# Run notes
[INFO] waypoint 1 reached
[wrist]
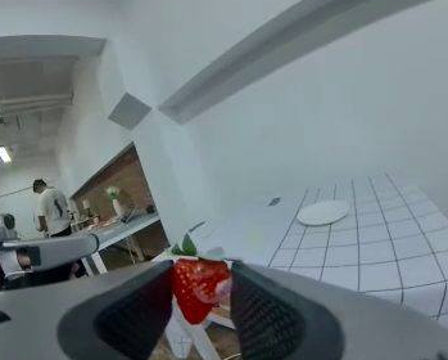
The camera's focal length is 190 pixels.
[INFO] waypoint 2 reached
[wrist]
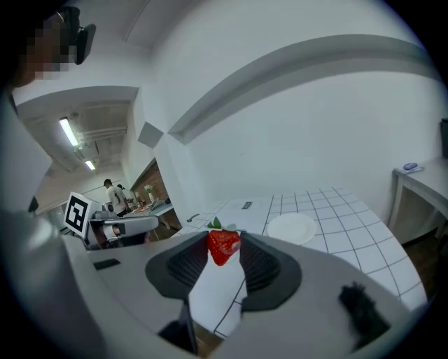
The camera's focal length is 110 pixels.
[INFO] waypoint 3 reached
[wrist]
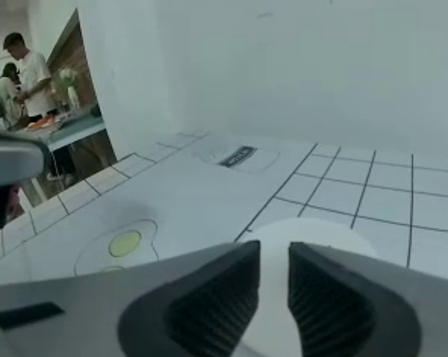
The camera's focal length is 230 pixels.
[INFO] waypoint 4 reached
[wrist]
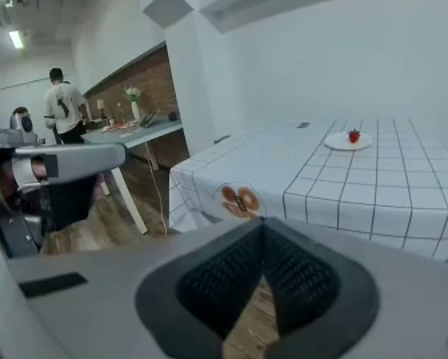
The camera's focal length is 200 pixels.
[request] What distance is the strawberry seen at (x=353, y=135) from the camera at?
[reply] 53.5 centimeters
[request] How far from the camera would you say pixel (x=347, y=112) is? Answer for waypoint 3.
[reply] 43.1 centimeters
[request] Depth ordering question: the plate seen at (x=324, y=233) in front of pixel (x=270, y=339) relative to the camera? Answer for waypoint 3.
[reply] no
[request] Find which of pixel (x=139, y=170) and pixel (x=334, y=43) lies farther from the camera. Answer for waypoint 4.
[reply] pixel (x=139, y=170)
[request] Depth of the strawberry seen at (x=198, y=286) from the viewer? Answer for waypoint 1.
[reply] 10.3 centimeters
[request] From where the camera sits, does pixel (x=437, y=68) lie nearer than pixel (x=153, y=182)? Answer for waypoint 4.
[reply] yes
